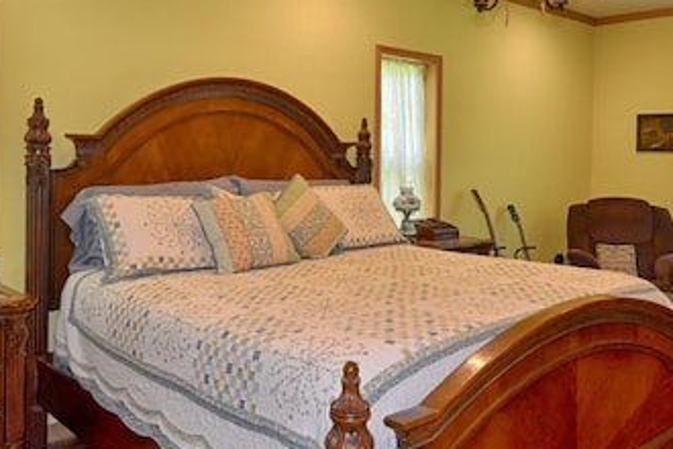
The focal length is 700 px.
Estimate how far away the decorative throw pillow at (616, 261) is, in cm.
563.7
